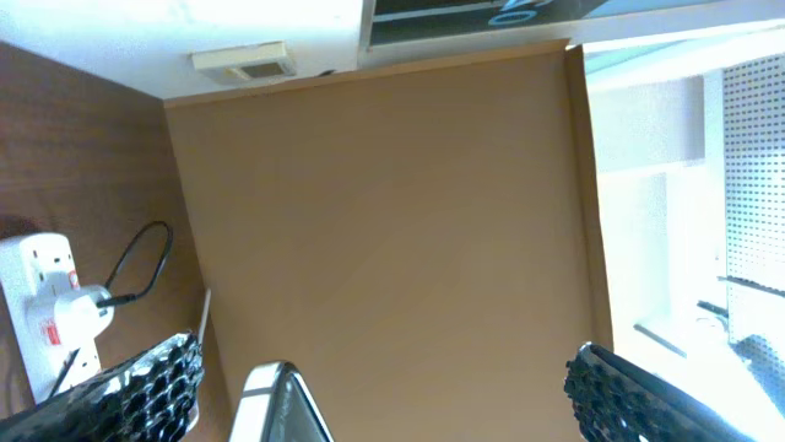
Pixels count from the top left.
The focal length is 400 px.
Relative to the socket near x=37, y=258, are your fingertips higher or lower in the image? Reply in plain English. The fingertips are lower in the image.
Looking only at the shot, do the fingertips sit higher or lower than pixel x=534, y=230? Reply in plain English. In the shot, the fingertips appear lower than pixel x=534, y=230.
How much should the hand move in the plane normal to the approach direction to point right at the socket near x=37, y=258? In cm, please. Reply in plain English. The in-plane displacement from the gripper axis to the socket near x=37, y=258 amounts to 32.4 cm to the left and 11.6 cm down.
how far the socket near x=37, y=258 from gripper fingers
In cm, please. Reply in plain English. Right now, the socket near x=37, y=258 is 41.7 cm from the gripper tips.
